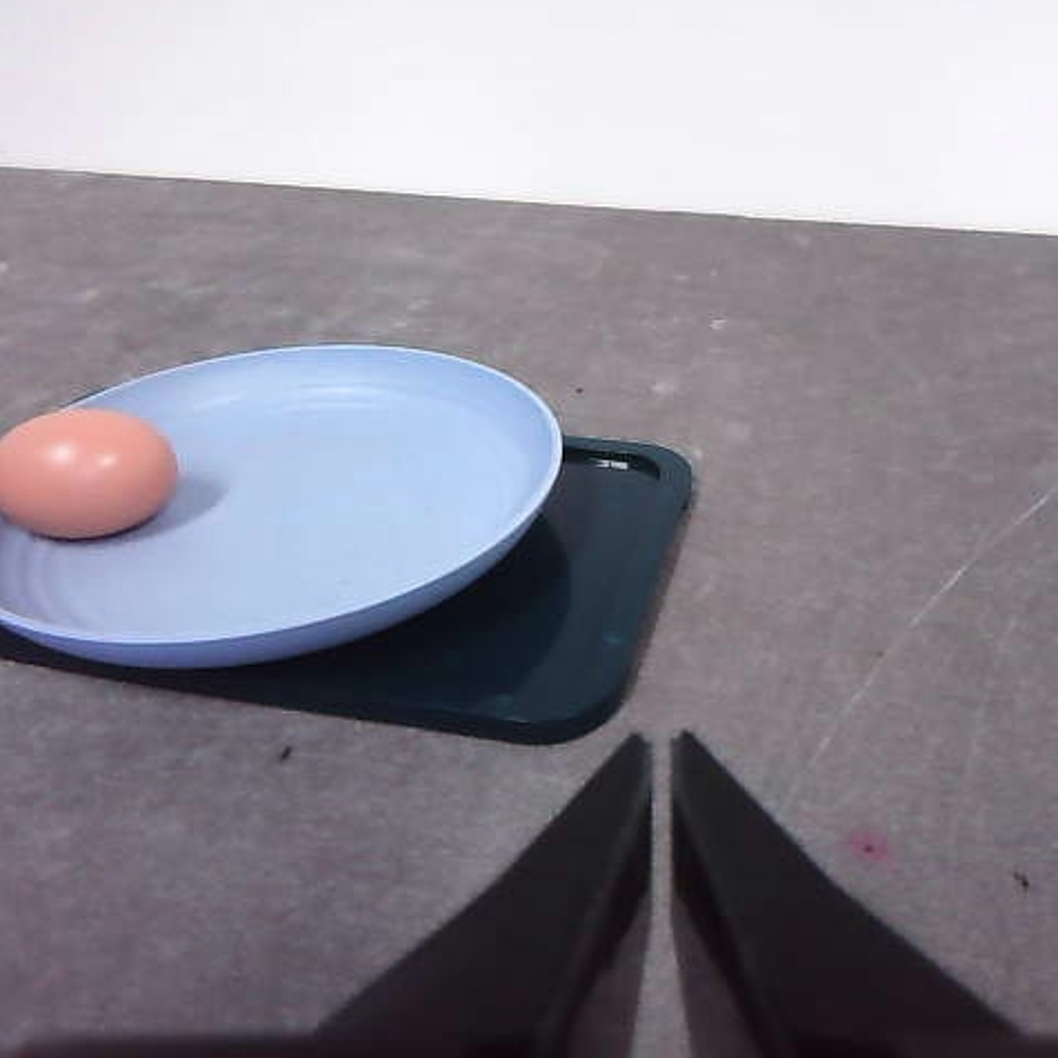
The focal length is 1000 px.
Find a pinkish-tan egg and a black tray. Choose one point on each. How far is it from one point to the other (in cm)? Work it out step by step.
Pinkish-tan egg: at (72, 474), depth ≈ 32.7 cm
Black tray: at (521, 659), depth ≈ 30.7 cm
Gap across the image ≈ 15.8 cm
Depth gap = 32.7 − 30.7 = 2.0 cm
Total distance = √(gap across the image² + depth gap²) = √(15.8² + 2.0²) = 15.9 cm
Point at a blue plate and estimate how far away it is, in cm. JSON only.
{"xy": [358, 478], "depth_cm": 38.1}
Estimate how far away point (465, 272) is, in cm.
60.2
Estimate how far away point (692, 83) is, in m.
0.67
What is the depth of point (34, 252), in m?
0.61
